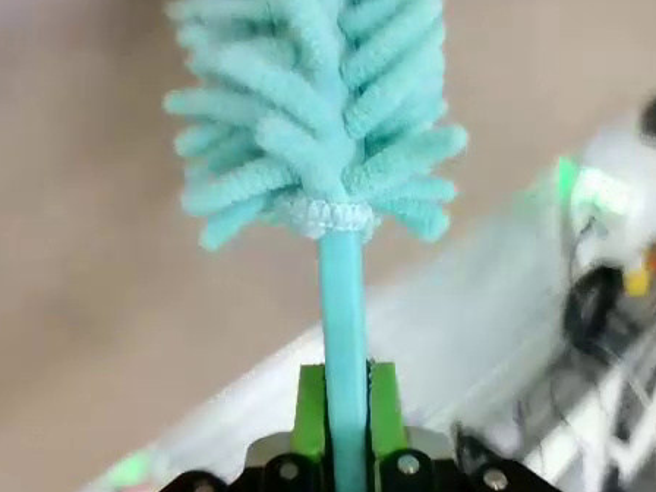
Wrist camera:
The camera is separated from point (473, 84) by 34.9 centimetres.
The range from the camera to point (420, 201) is 12.6 centimetres.
Measured point to point, point (605, 331) and point (420, 201) are 92.0 centimetres apart.
